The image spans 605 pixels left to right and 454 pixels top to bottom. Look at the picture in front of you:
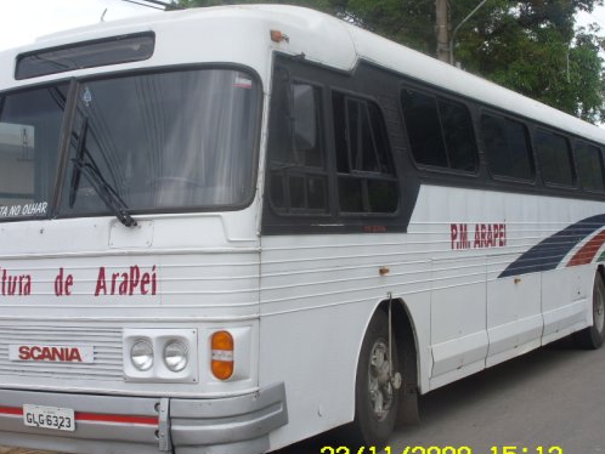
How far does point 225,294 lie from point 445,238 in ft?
11.0

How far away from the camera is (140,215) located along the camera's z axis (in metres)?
5.28

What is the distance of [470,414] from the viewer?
325 inches

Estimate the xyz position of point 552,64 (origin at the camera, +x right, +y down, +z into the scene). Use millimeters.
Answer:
(5632, -3663, 19699)

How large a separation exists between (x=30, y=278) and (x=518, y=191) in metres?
5.82

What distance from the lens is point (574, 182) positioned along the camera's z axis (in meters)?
11.6

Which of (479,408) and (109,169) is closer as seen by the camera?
(109,169)

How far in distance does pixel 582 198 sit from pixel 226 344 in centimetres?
811

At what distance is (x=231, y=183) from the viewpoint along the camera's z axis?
17.1 ft

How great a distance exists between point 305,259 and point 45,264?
1.70 meters

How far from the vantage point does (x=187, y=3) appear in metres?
21.3

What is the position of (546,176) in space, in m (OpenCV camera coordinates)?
(2.94, -0.61, 10.53)

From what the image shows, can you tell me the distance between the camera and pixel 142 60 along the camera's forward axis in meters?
5.60

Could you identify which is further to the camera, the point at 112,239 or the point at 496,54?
the point at 496,54

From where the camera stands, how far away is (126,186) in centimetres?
541

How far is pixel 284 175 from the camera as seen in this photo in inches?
219

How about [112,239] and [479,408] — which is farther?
[479,408]

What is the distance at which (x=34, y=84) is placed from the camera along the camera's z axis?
599 cm

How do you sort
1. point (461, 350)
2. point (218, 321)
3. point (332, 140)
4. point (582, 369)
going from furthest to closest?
point (582, 369) > point (461, 350) > point (332, 140) > point (218, 321)

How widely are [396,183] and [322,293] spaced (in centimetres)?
147

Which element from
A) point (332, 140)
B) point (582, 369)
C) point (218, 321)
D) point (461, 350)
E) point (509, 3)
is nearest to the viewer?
point (218, 321)

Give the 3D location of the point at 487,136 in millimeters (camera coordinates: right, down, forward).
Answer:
(1900, -929, 8934)

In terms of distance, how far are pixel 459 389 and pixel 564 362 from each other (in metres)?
2.40
